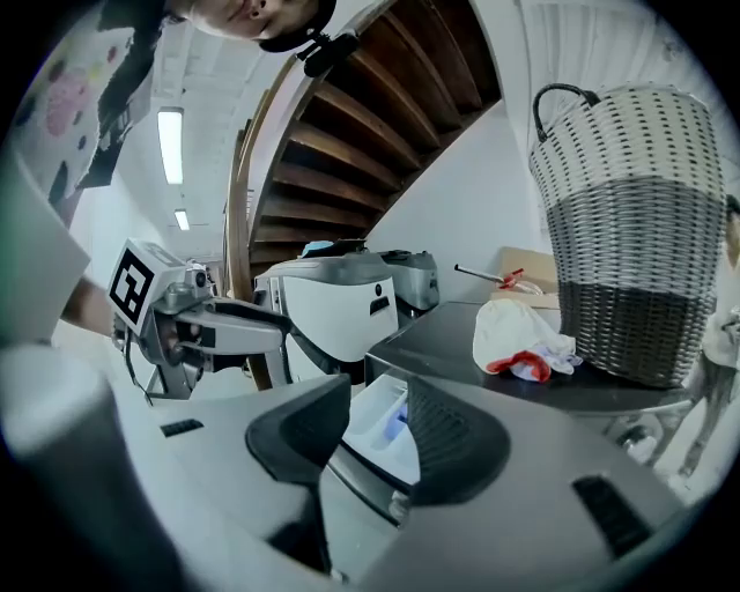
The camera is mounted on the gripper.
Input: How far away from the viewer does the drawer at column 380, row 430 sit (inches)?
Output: about 8.3 in
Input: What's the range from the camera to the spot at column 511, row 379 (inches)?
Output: about 7.8 in
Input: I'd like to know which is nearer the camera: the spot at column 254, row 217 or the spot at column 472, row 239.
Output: the spot at column 254, row 217
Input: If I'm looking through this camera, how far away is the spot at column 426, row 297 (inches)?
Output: about 49.8 in
